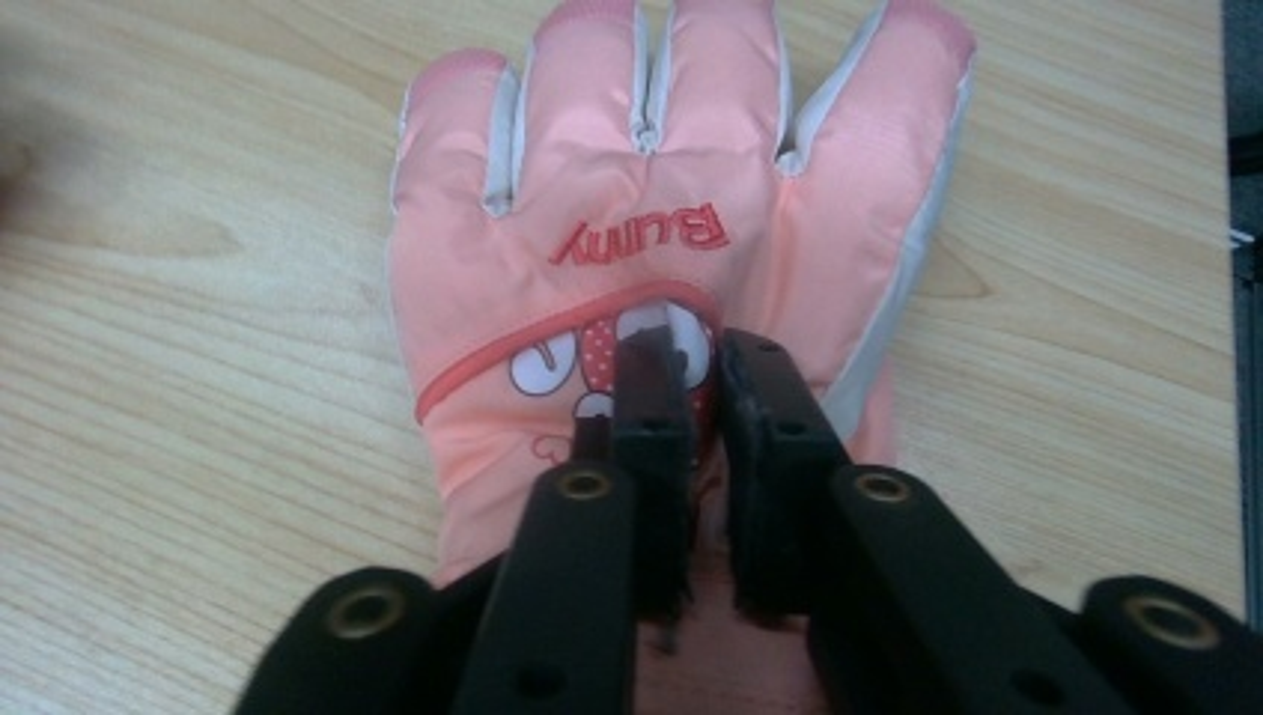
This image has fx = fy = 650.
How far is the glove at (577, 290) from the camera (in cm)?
11.1
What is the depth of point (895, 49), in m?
0.130
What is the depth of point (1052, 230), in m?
0.167
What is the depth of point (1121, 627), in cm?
5.3
